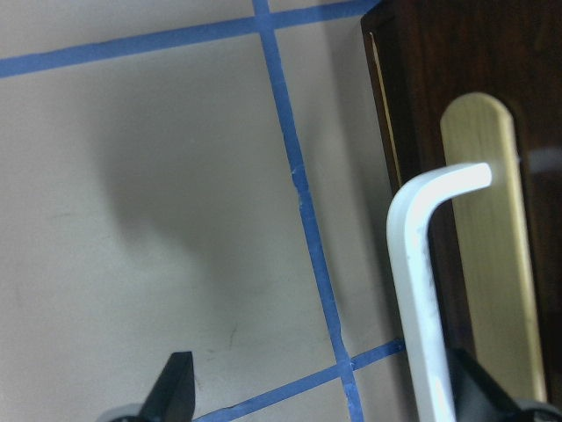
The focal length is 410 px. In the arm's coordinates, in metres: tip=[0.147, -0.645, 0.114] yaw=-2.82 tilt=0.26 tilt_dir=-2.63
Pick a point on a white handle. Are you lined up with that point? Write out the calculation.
White handle: pixel (417, 289)
Where the gripper would land: (258, 288)
Error right in the picture ≈ 0.040 m
Error up in the picture ≈ 0.027 m
Picture right, in the arm's axes = (cos(yaw), sin(yaw)) = (cos(-2.82), sin(-2.82)) = (-0.949, -0.316)
Picture up, in the arm's axes = (-sin(yaw), cos(yaw)) = (0.316, -0.949)
Move = error right × picture right + error up × picture up = 0.040 × (-0.949, -0.316) + 0.027 × (0.316, -0.949) = (-0.029, -0.038) m
Goal = tip + move = (0.147, -0.645) + (-0.029, -0.038) = (0.118, -0.683) m
Length of the move = √((-0.029)² + (-0.038)²) = 0.048 m
Lined up (within 0.02 m)? 0.048 ≥ 0.02, so no
